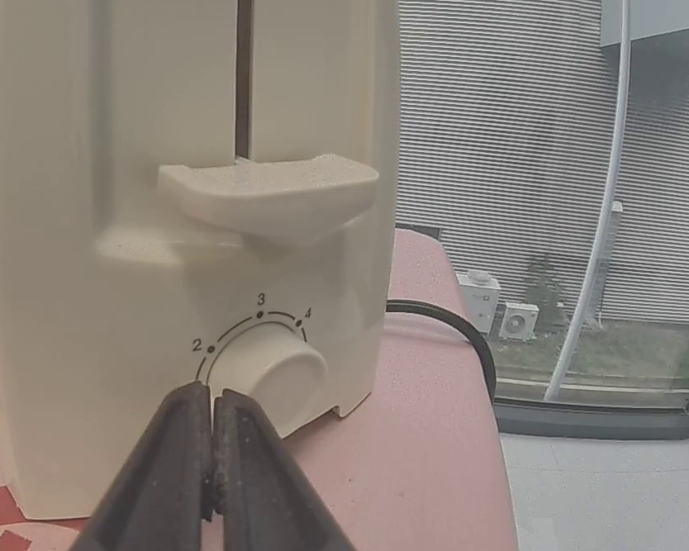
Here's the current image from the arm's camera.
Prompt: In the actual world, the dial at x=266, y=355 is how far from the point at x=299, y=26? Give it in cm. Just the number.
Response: 8

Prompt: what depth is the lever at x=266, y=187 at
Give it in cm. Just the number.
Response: 8

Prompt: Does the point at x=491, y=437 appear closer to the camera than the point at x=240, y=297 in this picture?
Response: no

